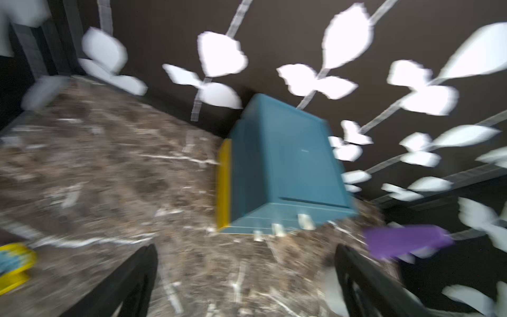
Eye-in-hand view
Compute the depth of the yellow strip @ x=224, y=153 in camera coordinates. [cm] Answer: 46.9 cm
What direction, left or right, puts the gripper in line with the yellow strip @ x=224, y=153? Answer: left
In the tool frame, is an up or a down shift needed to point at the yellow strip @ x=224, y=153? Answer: down
